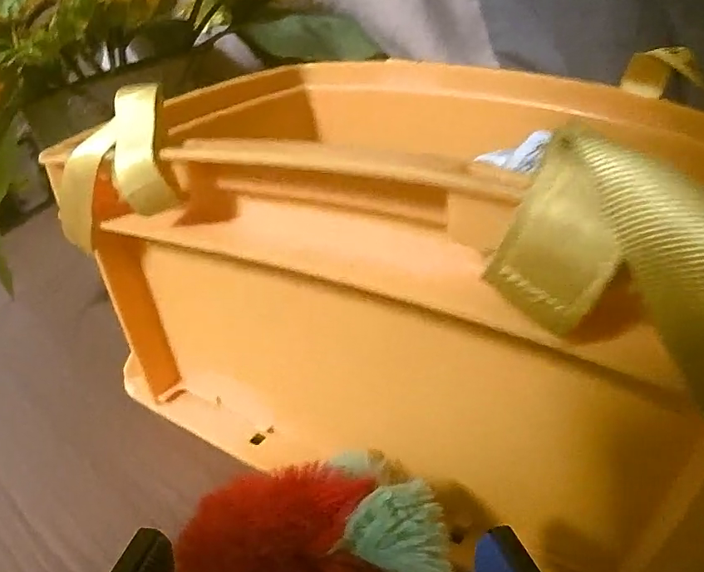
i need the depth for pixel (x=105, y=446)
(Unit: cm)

About 23.0 cm from the camera.

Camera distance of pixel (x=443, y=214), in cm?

Close to 10.6 cm.

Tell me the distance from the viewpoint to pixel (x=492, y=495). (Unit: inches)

The camera is 5.8 in from pixel (x=492, y=495).

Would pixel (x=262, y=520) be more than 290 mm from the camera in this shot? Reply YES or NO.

NO.

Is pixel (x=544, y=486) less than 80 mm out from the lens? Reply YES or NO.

NO.

